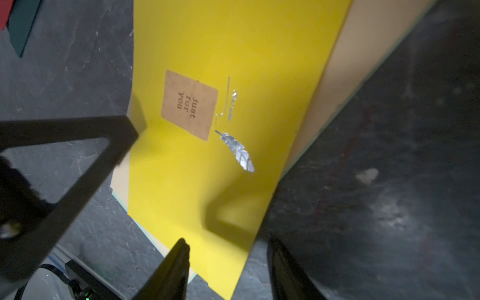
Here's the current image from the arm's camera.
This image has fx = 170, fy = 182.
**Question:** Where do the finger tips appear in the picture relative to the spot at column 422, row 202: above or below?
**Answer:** Below

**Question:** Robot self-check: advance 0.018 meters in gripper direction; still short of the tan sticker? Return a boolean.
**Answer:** True

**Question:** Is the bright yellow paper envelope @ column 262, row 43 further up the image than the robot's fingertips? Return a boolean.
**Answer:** True

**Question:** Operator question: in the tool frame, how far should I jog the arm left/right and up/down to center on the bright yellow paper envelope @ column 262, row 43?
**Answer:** 0.013 meters to the right, then 0.094 meters up

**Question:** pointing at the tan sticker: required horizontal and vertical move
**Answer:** 0.025 meters to the left, then 0.070 meters up

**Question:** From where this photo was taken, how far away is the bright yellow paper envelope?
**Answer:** ~0.071 meters

